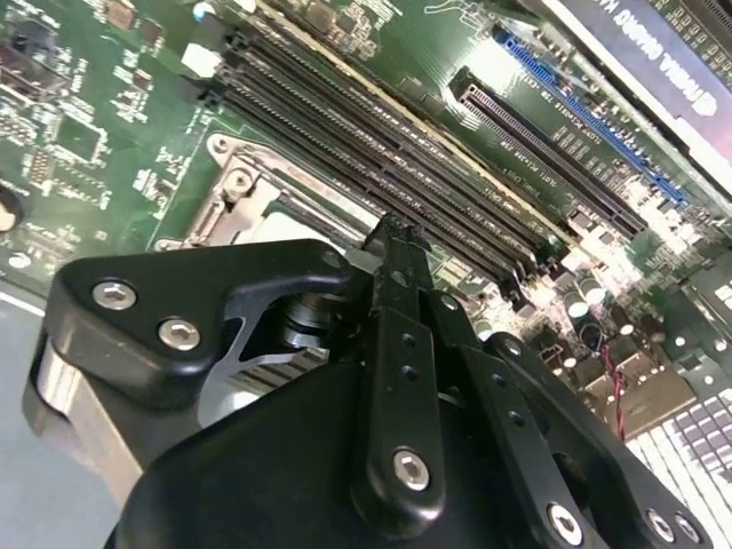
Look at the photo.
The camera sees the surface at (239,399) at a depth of 0.235 metres.
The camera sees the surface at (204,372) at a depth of 0.069 metres.
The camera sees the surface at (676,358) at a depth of 0.198 metres.
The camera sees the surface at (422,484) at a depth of 0.062 metres.
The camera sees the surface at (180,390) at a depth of 0.068 metres.
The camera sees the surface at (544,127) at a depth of 0.158 metres.
